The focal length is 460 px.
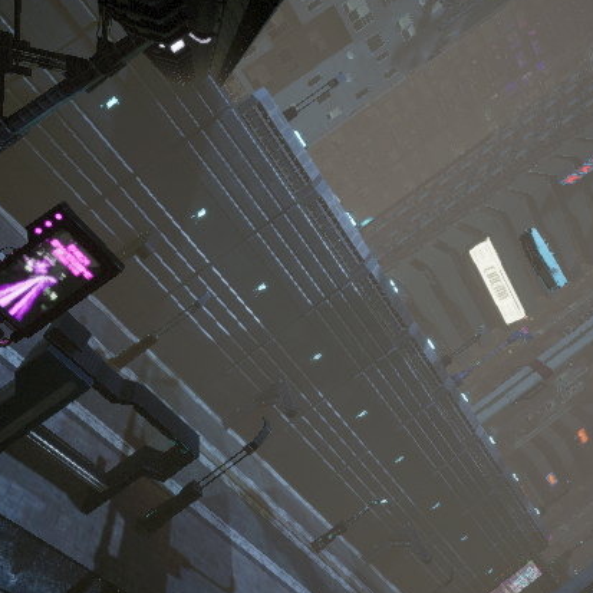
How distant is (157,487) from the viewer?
19.7 meters

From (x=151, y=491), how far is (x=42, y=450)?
589 cm

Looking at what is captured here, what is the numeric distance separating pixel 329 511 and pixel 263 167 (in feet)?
84.9

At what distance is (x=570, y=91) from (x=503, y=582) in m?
52.4

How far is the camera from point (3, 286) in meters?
13.1

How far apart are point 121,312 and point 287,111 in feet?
49.0

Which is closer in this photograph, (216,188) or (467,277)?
(216,188)

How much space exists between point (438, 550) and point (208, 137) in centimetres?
3774

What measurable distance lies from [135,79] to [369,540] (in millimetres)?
36163

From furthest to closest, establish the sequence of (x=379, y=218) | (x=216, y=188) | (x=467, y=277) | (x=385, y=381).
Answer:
(x=379, y=218) → (x=467, y=277) → (x=385, y=381) → (x=216, y=188)

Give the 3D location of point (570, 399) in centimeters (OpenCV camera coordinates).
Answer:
(3409, 1277, 5382)

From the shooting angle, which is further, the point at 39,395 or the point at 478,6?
the point at 478,6

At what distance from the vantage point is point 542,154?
46172mm

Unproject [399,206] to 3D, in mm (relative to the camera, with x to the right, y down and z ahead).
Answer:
(12043, -10447, 51561)

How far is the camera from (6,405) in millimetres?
13366

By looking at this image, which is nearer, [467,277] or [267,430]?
[267,430]

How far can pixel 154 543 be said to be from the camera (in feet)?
56.7

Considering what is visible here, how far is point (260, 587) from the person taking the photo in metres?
21.3

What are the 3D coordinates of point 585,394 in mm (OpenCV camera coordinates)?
(35977, 12098, 53792)

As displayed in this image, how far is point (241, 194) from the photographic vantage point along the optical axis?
83.8ft

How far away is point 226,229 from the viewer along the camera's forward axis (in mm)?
26269

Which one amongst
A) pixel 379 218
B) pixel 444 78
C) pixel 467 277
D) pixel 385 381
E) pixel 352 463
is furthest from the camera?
pixel 444 78

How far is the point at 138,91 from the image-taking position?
2296cm
